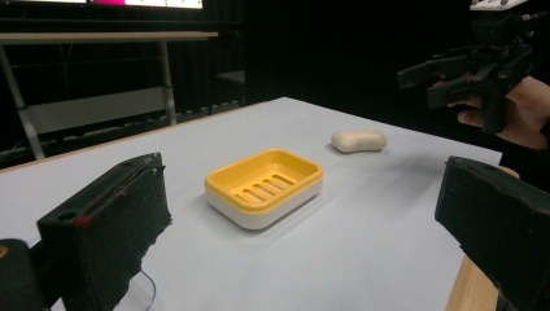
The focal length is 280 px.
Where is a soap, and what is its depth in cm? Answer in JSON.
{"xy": [358, 140], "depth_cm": 47.1}
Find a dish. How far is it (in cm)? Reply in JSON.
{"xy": [263, 185], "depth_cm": 35.9}
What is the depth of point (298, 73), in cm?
111.2
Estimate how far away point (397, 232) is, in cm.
30.4
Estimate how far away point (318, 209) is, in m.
0.336
